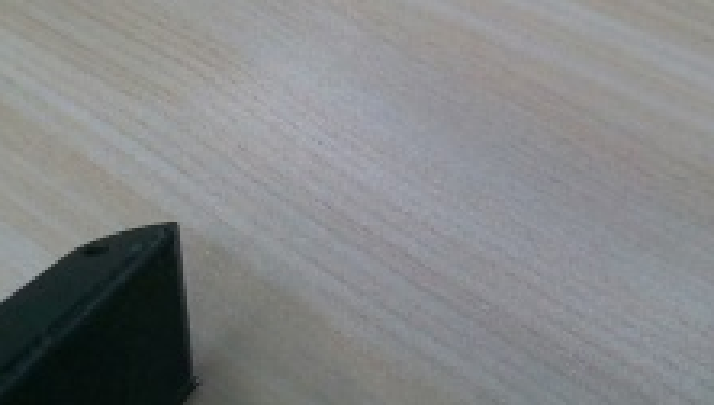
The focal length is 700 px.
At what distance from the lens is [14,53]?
0.134 meters

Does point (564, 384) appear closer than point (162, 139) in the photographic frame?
Yes

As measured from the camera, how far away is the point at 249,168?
117mm

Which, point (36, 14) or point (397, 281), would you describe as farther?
point (36, 14)

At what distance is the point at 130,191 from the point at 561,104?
0.072m

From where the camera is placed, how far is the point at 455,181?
4.40 inches

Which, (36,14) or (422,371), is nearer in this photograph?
(422,371)

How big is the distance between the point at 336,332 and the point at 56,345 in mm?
46

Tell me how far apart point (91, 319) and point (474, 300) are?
0.054 m

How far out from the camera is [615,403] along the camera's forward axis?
0.305 feet

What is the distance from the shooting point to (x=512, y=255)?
4.13 inches

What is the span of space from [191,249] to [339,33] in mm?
47

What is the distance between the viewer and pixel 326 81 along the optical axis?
0.404 feet

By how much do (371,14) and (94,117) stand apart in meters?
0.051

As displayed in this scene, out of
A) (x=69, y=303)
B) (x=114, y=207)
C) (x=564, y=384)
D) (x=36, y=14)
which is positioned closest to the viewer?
(x=69, y=303)

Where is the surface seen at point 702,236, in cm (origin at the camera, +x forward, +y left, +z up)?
(10.2, -5.3, -0.5)

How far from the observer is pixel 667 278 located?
100mm

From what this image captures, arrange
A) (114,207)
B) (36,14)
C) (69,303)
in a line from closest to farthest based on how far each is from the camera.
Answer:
(69,303) < (114,207) < (36,14)

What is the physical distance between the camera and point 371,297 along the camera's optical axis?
0.343ft

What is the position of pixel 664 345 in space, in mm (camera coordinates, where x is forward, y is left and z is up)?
(96, -44, -21)

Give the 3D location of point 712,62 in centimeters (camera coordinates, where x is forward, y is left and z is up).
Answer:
(11.6, -6.3, 2.5)

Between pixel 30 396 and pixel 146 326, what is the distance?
0.059 ft

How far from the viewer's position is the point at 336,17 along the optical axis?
0.130 metres
